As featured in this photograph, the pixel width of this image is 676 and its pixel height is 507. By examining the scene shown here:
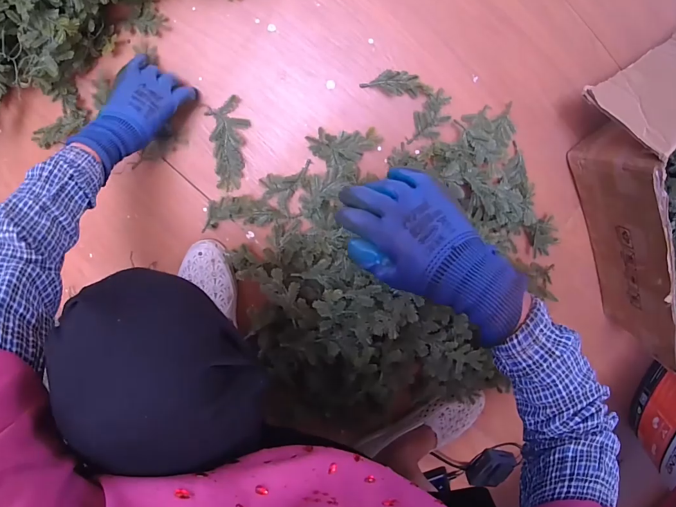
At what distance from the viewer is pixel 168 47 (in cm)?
46.9

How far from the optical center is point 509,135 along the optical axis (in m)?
0.505

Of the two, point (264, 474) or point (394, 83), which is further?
point (394, 83)

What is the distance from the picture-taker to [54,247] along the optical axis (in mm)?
290

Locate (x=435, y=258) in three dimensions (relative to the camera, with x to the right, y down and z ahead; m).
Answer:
(0.077, 0.005, 0.305)

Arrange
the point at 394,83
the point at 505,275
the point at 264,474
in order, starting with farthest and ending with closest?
the point at 394,83, the point at 505,275, the point at 264,474

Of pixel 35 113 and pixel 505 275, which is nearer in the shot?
pixel 505 275

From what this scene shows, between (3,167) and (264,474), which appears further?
(3,167)

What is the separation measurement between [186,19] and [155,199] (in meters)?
0.273

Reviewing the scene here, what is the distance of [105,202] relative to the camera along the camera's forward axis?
0.536 metres

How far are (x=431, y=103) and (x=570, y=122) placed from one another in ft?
0.785

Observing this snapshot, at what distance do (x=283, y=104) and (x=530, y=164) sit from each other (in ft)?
1.193

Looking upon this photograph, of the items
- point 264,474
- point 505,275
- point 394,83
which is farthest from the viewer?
point 394,83

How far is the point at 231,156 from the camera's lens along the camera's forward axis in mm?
503

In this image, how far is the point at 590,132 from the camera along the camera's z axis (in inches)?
19.55

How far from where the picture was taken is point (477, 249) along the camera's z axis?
30.7 cm

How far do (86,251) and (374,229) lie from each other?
50.0cm

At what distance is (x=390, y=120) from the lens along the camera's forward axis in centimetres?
50.8

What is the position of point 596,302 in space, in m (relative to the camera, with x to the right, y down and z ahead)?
(0.475, 0.100, 0.604)

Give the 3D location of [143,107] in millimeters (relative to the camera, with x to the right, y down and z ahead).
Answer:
(-224, -171, 400)

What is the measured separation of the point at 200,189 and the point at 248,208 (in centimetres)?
7.7

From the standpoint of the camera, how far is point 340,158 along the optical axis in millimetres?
484

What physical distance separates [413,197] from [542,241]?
310 mm
